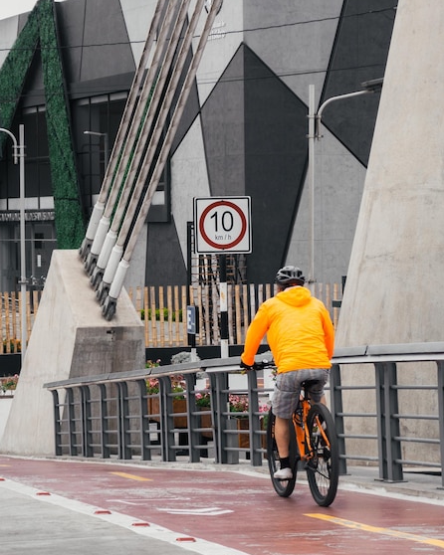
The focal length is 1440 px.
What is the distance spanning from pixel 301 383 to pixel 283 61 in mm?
42599

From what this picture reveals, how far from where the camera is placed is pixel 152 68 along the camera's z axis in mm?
22106

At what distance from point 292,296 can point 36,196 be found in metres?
57.8

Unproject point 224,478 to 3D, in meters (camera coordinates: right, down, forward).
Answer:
(0.02, 1.83, 13.12)

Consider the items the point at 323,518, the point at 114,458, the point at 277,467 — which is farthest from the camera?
the point at 114,458

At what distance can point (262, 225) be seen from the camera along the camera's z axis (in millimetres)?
53077

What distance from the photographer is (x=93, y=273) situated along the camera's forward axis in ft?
77.4

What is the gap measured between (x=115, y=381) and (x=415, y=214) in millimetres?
6226

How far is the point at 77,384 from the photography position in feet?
69.6

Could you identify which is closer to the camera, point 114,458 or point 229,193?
point 114,458

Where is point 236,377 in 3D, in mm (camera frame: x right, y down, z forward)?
(228, 1577, 22759)

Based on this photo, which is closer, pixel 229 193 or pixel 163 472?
pixel 163 472

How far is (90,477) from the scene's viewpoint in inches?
535

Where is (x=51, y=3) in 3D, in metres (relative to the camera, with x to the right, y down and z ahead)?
(-7.36, -11.83, 62.32)

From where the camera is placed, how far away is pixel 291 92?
2082 inches

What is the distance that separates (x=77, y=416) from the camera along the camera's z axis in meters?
23.5

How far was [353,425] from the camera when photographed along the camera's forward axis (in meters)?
14.7

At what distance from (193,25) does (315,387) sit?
12.0 m

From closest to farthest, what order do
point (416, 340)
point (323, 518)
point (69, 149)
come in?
point (323, 518) → point (416, 340) → point (69, 149)

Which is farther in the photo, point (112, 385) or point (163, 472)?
point (112, 385)

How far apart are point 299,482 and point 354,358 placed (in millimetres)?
1320

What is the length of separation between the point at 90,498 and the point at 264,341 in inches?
1513

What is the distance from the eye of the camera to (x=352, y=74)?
53114mm
